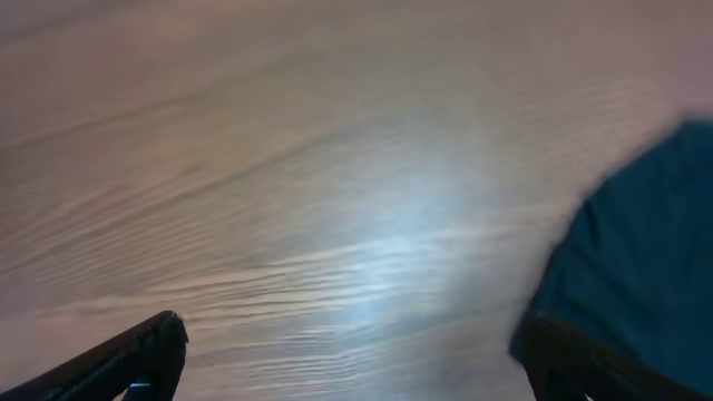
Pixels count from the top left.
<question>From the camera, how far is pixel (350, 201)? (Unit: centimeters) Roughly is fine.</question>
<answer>I'd estimate 36 cm.</answer>
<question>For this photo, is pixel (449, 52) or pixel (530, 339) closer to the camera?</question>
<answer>pixel (530, 339)</answer>
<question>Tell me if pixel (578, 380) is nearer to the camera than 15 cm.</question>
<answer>yes</answer>
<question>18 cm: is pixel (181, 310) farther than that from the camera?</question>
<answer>yes</answer>
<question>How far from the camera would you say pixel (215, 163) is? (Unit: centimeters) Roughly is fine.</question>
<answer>40 cm.</answer>
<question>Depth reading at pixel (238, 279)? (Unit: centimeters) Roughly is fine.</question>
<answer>36 cm or so.</answer>
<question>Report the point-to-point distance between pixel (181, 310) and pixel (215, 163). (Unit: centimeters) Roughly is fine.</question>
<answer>Just about 16 cm.</answer>
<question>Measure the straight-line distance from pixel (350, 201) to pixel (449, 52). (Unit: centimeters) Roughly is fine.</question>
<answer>19 cm or so.</answer>
